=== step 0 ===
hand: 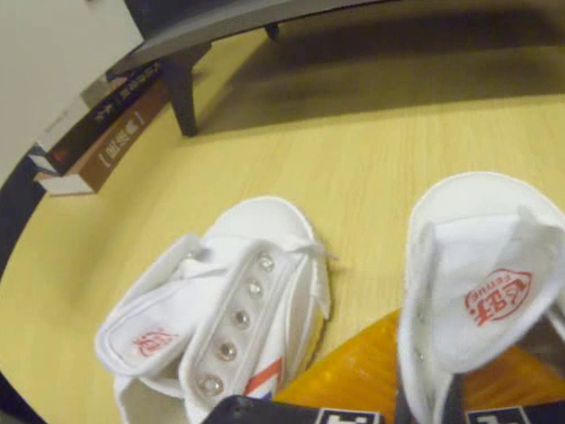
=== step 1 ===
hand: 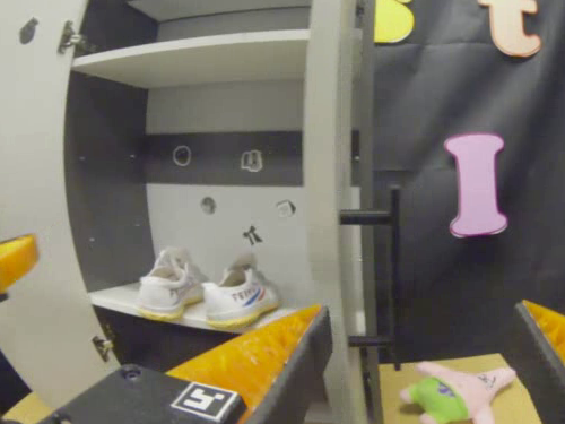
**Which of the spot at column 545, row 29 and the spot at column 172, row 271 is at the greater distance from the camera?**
spot at column 545, row 29

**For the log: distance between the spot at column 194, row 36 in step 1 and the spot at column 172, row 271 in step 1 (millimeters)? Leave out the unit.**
556

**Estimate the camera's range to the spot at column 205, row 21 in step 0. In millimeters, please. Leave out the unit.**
247

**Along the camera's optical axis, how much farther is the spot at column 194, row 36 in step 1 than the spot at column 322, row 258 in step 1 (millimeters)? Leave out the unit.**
527

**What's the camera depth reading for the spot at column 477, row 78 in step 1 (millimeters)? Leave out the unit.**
837

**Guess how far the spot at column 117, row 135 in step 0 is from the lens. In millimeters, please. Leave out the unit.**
449

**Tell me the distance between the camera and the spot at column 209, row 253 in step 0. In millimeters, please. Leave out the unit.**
193

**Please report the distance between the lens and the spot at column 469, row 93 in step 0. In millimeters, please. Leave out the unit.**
258

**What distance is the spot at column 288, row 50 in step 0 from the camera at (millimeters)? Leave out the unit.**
470

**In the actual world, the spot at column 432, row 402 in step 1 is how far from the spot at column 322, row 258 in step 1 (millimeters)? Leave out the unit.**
674

